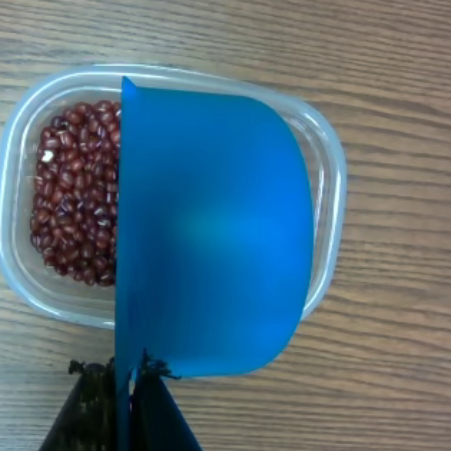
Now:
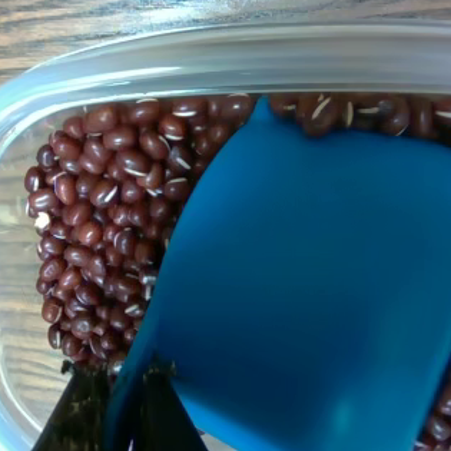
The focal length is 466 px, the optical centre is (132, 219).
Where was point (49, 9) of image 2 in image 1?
[47, 57]
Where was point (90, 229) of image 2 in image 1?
[77, 163]
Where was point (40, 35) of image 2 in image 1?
[39, 70]
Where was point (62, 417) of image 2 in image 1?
on the gripper
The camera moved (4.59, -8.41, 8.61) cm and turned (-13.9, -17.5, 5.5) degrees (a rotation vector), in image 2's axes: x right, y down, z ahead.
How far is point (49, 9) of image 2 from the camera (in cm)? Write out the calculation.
Same point in image 1: (47, 57)
Lens distortion: small
Without the rotation = (47, 57) rotated by (13.9, 17.5, -5.5) degrees = (167, -78)
Shift in x = 167 - 49 = 118 px
Pixels from centre = 167 - 132 = 35 px
Depth = (focal length × move right - pixels from centre × move ahead) / shift = (466 × 4.59 - 35 × 8.61) / 118 = (2138.94 - 301.35) / 118 = 1837.59 / 118 = 15.6 cm
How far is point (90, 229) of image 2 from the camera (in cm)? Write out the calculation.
Same point in image 1: (77, 163)
Lens distortion: small
Without the rotation = (77, 163) rotated by (13.9, 17.5, -5.5) degrees = (211, 40)
Shift in y = 40 - 229 = -189 px
Pixels from centre = 40 - 219 = -179 px
Depth = (focal length × move down - pixels from centre × move ahead) / shift = (466 × (-8.41) - (-179) × 8.61) / (-189) = (-3919.06 - (-1541.19)) / (-189) = -2377.87 / (-189) = 12.6 cm
